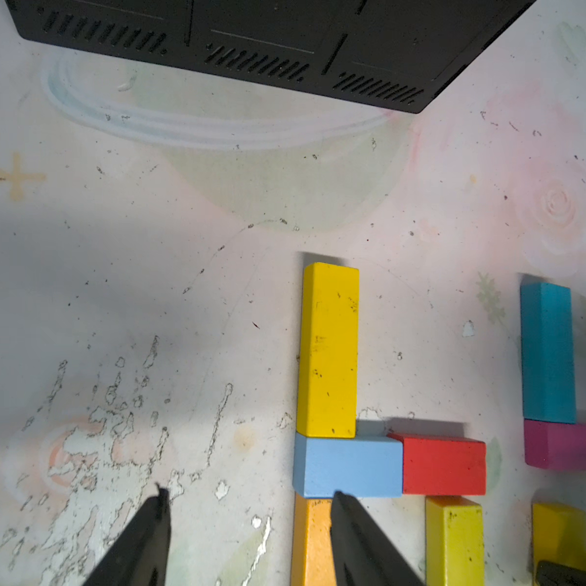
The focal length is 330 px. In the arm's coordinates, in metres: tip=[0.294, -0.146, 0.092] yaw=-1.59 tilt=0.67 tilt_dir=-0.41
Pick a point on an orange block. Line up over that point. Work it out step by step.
Orange block: at (311, 543)
Where the gripper would land: (207, 431)
Error right in the image ~ 0.052 m
Error up in the image ~ -0.053 m
Image right, in the arm's axes = (cos(yaw), sin(yaw)) = (cos(-1.59), sin(-1.59)) = (-0.019, -1.000)
Image up, in the arm's axes = (-sin(yaw), cos(yaw)) = (1.000, -0.019)
Move = error right * image right + error up * image up = 0.052 * (-0.019, -1.000) + (-0.053) * (1.000, -0.019) = (-0.054, -0.051) m
Target = tip + move = (0.294, -0.146) + (-0.054, -0.051) = (0.240, -0.197) m
Length of the move = sqrt((-0.054)**2 + (-0.051)**2) = 0.074 m
Lined up before the move (within 0.02 m)? 0.074 >= 0.02, so no
